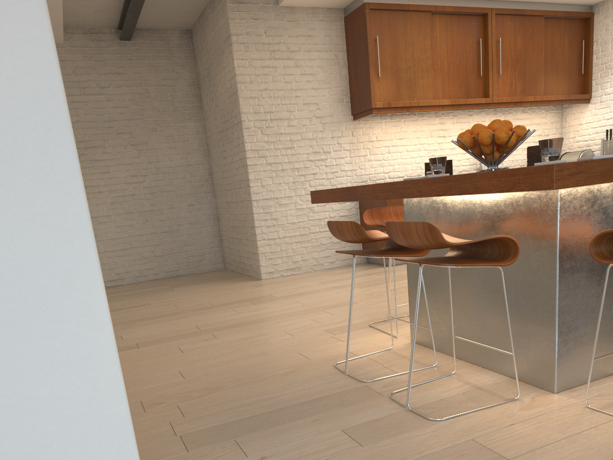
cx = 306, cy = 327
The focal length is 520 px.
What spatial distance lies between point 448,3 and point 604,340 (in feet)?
16.6

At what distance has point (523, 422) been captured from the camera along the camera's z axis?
195cm

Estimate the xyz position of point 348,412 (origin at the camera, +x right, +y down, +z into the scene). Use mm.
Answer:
(178, 359, 2202)

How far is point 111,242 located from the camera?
6647 millimetres

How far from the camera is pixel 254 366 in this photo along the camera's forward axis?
116 inches

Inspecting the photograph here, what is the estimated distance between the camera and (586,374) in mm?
2221

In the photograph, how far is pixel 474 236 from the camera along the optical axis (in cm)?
242

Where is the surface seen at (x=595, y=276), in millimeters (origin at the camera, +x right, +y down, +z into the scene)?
(1182, -208, 2130)

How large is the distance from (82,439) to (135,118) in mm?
6164

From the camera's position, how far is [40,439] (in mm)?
1228

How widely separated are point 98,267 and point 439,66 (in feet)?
19.1

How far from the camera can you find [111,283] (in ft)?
22.1

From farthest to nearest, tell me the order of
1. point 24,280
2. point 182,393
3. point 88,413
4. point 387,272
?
1. point 387,272
2. point 182,393
3. point 88,413
4. point 24,280

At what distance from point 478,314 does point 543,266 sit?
0.47 m

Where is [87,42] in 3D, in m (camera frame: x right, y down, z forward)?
(-2.58, -3.34, 6.13)

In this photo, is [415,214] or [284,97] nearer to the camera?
[415,214]

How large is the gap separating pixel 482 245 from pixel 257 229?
3943 mm

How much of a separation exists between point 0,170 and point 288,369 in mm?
1900

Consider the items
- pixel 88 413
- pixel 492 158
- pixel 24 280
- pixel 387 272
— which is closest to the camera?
pixel 24 280

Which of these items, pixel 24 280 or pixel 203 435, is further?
pixel 203 435

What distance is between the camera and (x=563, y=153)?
738cm

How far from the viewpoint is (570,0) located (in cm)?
631

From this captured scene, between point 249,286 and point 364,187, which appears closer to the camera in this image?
point 364,187
